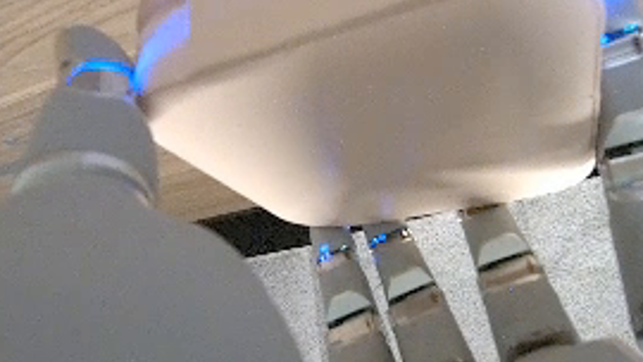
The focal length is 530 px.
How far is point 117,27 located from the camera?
29.7cm

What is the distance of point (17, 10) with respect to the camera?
0.275 m

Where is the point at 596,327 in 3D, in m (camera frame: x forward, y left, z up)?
(0.446, -0.236, -0.117)

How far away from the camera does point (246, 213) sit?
24.95 inches

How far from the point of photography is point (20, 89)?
341 mm

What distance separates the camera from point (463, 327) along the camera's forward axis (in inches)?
18.91

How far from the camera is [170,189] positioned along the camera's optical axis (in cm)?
53.7

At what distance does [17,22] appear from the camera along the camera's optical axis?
0.928ft

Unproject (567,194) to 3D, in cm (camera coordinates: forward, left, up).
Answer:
(47.6, -21.9, -1.3)

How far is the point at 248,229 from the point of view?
2.051 ft

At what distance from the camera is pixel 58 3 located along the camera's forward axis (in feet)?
0.898
